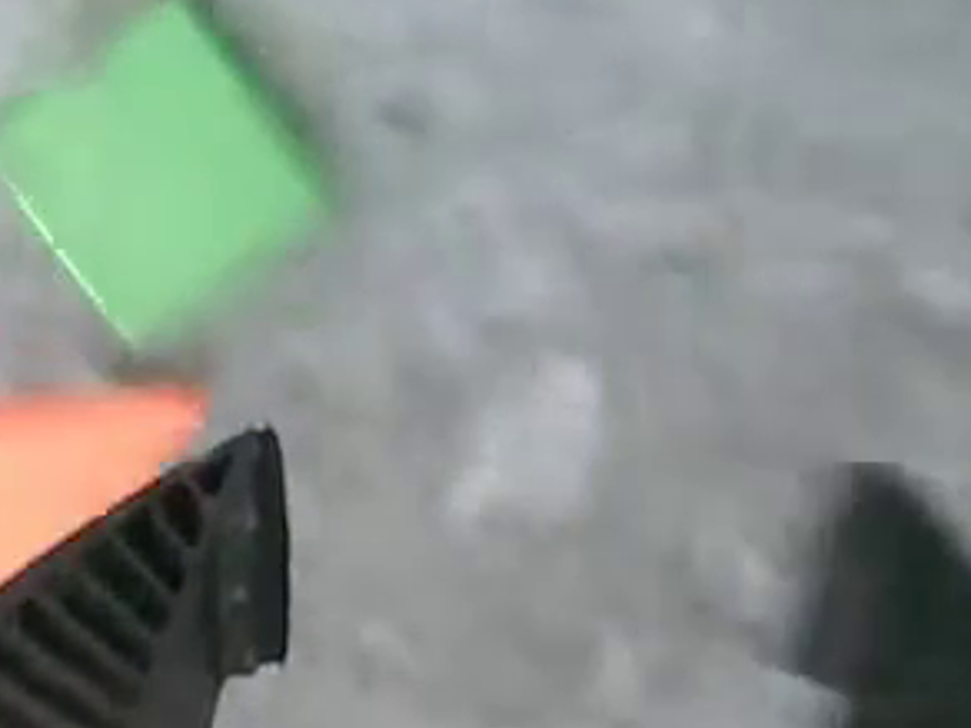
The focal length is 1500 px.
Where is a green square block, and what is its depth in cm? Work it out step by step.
Location: (161, 174)
Endpoints: (54, 251), (266, 90)
Span in pixels = √((266 - 54)² + (251 - 90)²) = 266 px
True span ≈ 3.7 cm
Distance from the camera = focal length · true span / span in pixels = 1500 · 3.7 / 266 = 20.9 cm
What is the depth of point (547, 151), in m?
0.206
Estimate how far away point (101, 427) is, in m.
0.210
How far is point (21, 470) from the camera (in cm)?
21.3
